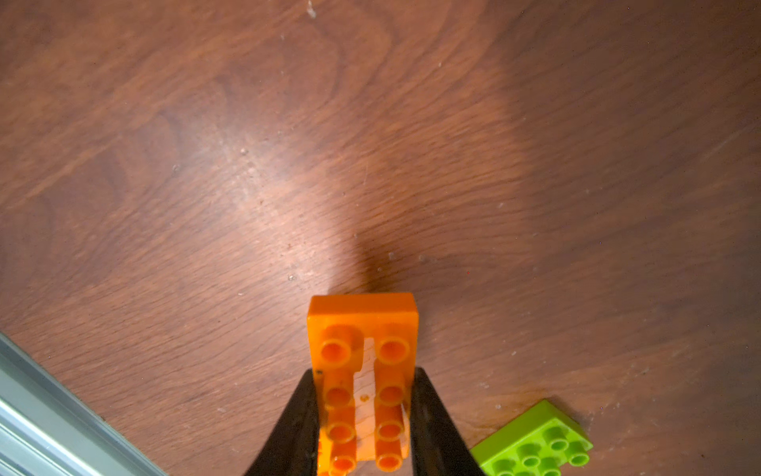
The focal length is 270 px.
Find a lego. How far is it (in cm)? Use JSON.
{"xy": [360, 328], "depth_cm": 7.8}
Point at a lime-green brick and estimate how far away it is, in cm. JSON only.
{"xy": [543, 440], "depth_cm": 13.5}
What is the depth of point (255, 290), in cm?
11.7
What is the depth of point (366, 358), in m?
0.082
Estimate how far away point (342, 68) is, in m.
0.086
